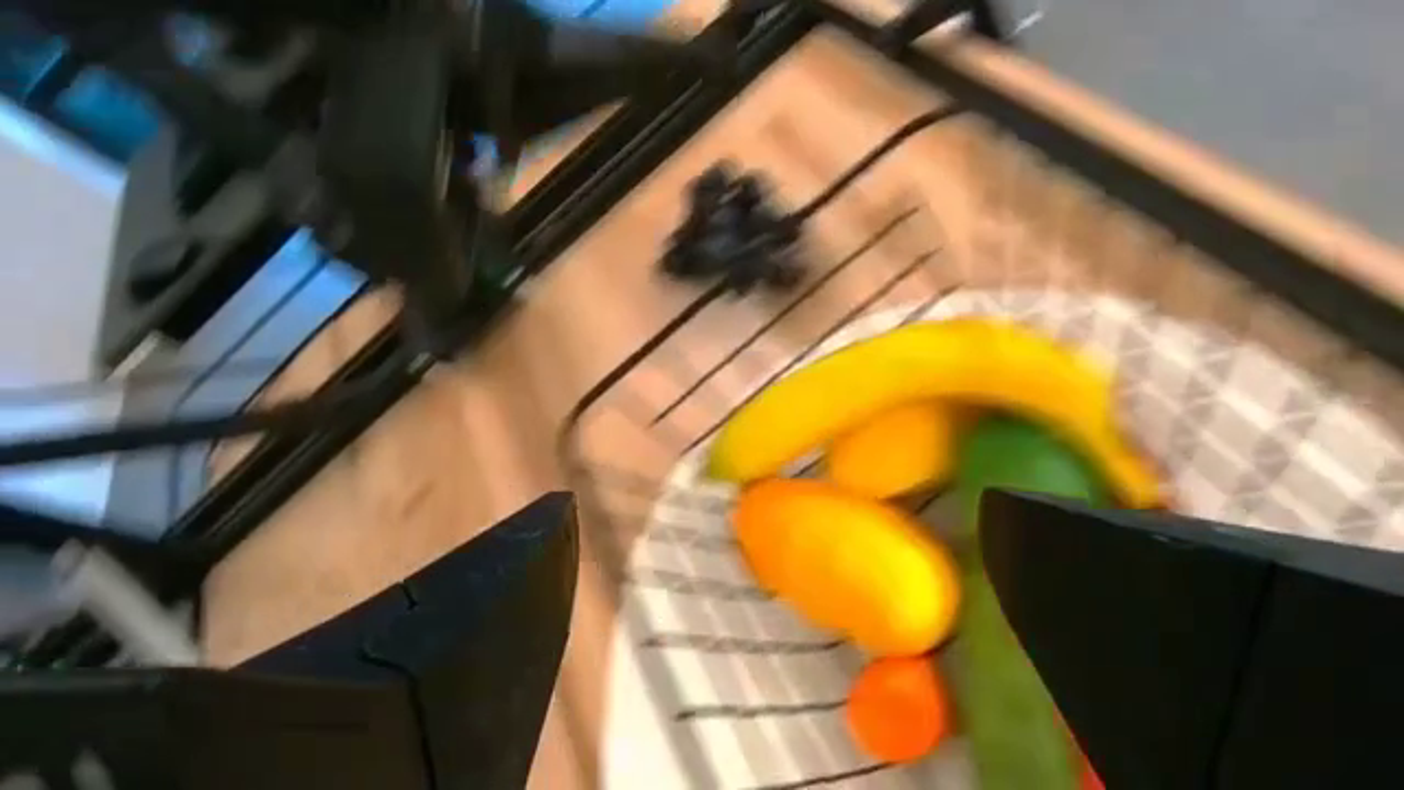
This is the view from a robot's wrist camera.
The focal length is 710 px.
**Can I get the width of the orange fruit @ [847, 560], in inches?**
About 2.3in.

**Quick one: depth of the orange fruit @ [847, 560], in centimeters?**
About 29.9cm.

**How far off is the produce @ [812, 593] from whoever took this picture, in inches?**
About 11.9in.

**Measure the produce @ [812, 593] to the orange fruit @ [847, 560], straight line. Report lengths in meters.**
About 0.021m.

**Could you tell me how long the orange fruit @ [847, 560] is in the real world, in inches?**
About 4.3in.

